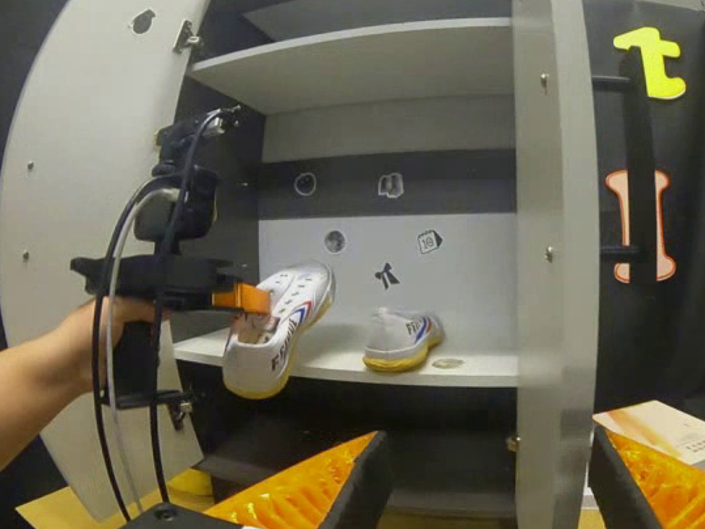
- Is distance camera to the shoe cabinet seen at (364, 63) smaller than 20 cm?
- no
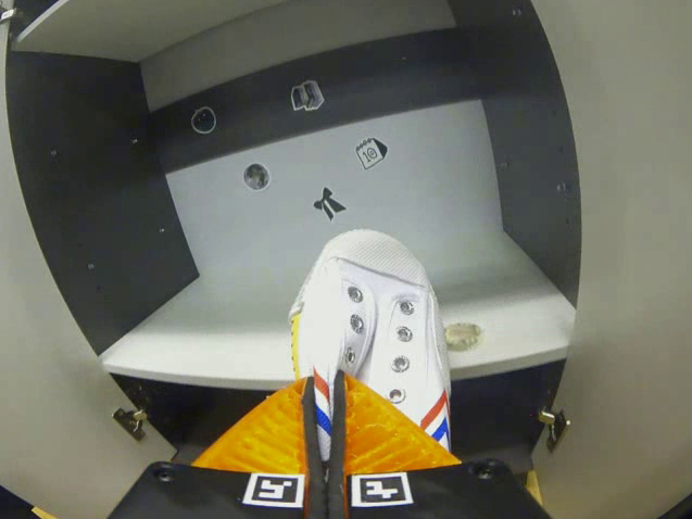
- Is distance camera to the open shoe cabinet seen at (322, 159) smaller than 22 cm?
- no
